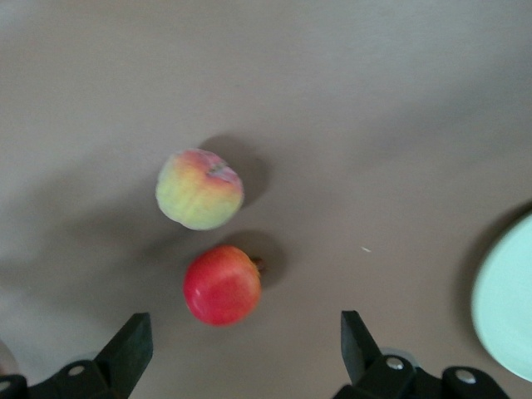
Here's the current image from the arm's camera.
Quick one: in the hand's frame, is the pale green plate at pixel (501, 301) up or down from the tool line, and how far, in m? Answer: 0.064 down
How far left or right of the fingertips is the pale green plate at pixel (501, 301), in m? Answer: 0.256 to the right
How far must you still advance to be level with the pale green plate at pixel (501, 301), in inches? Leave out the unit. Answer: 6.3
